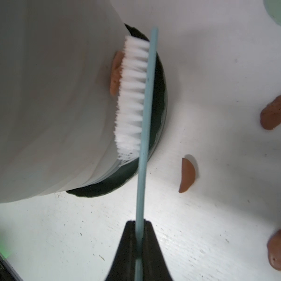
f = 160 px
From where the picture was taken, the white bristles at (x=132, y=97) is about 9 centimetres away.
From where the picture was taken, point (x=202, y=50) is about 18 centimetres away.
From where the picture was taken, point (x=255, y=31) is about 16 centimetres away.
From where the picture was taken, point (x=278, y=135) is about 15 centimetres away.
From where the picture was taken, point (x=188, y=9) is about 19 centimetres away.
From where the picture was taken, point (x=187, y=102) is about 18 centimetres away.
